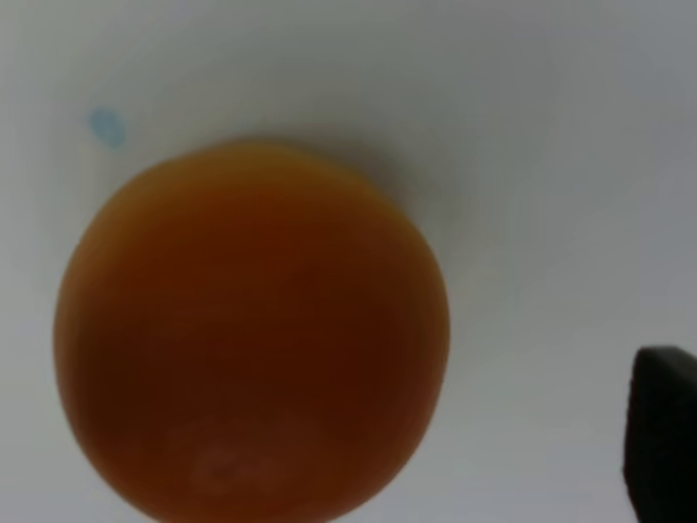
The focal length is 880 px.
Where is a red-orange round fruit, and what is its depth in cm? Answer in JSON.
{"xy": [250, 326], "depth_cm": 12.6}
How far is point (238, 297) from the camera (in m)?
0.127
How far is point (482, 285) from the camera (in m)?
0.173
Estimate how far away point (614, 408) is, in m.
0.181
